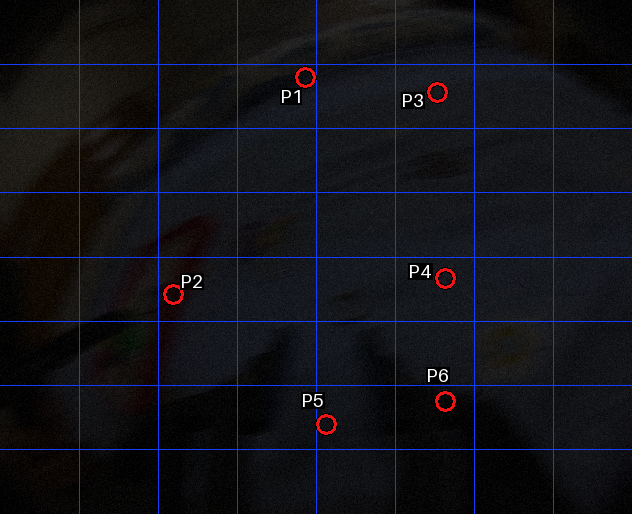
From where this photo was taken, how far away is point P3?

31.7 cm

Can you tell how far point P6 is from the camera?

7.0 cm

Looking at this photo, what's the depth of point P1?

61.9 cm

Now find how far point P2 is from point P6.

28.4 cm

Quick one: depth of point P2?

25.0 cm

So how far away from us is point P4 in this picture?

15.5 cm

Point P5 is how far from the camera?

13.1 cm

